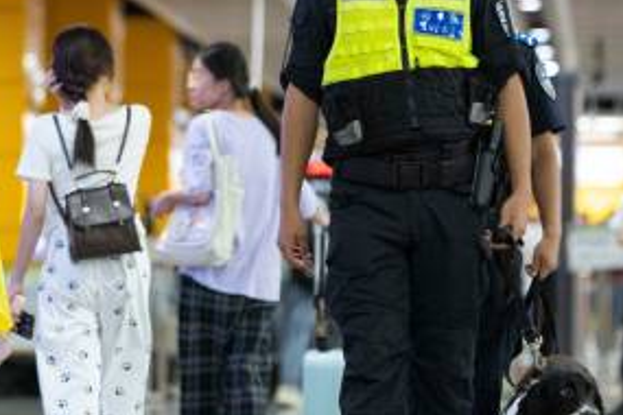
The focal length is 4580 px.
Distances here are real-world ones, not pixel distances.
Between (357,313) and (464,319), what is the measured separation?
0.31m

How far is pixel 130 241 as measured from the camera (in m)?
14.7

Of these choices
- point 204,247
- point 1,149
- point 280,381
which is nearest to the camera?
point 204,247

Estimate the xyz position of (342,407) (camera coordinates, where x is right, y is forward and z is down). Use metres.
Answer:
(0.08, 11.45, 0.50)

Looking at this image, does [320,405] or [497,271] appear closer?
[497,271]

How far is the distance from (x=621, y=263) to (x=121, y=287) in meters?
18.9

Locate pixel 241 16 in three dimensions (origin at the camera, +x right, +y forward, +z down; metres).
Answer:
(-0.89, 58.10, -2.43)

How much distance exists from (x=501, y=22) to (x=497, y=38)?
0.20 feet

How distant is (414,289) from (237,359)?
18.7 feet

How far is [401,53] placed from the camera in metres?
11.4

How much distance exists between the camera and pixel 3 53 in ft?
171

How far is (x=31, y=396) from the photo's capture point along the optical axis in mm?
35348

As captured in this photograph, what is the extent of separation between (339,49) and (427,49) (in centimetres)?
27

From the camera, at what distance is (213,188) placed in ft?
56.5

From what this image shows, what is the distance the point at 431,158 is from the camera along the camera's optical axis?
1139cm

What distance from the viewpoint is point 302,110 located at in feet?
38.9

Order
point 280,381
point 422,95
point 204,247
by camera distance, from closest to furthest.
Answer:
1. point 422,95
2. point 204,247
3. point 280,381

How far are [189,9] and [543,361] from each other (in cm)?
4503

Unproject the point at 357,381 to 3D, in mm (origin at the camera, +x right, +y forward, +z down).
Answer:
(114, 11395, 432)

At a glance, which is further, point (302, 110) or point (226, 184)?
point (226, 184)

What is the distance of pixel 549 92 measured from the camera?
12.2 meters

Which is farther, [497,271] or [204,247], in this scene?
[204,247]

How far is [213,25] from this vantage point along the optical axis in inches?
2353
